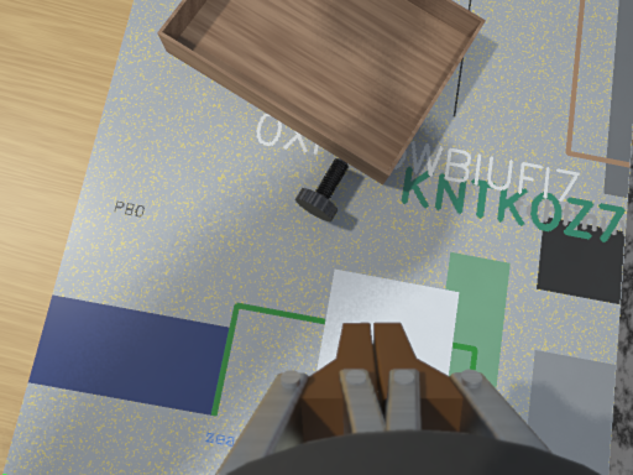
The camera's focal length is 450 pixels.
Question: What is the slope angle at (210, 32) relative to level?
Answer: 0 deg.

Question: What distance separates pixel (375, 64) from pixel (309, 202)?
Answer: 4 inches.

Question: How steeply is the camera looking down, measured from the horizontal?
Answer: 81 deg.

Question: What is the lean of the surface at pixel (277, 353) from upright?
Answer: 90 deg.

